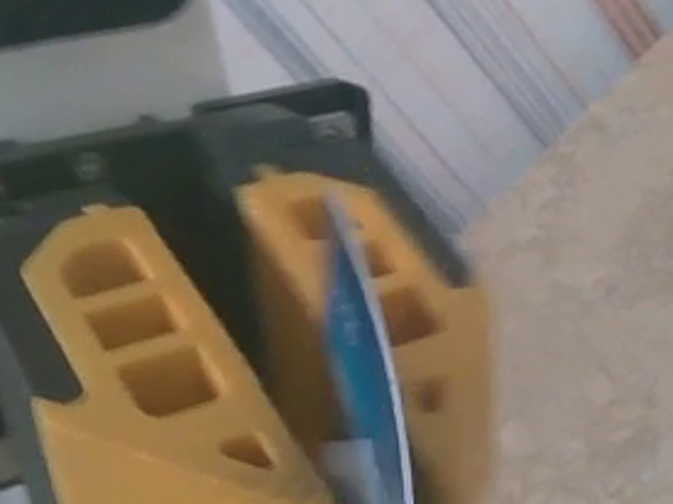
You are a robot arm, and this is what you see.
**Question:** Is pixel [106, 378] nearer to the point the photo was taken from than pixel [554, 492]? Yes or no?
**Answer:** yes

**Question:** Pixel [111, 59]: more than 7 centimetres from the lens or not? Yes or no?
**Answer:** yes

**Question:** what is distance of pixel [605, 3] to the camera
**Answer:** 78.3 centimetres

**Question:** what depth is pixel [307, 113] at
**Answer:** 19.3 centimetres

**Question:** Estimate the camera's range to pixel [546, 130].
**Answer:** 80.0 centimetres

